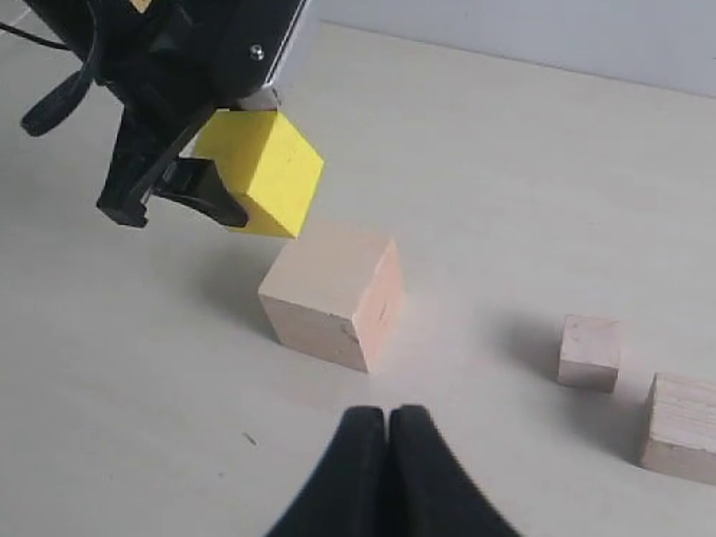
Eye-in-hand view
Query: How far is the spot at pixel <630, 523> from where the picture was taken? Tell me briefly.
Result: The distance between the lens and the spot at pixel <630, 523> is 46.5 centimeters.
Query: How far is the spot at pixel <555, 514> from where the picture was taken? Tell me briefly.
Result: The distance between the lens and the spot at pixel <555, 514> is 47.6 centimeters.
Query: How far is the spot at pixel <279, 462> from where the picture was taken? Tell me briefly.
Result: The distance between the lens and the spot at pixel <279, 462> is 53.5 centimeters.
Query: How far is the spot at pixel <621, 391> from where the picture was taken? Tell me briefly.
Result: The distance between the lens and the spot at pixel <621, 391> is 51.8 centimeters.
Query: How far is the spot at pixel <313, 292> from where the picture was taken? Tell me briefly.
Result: The distance between the lens and the spot at pixel <313, 292> is 51.9 centimeters.
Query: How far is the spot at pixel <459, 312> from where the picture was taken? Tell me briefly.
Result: The distance between the lens and the spot at pixel <459, 312> is 58.3 centimeters.
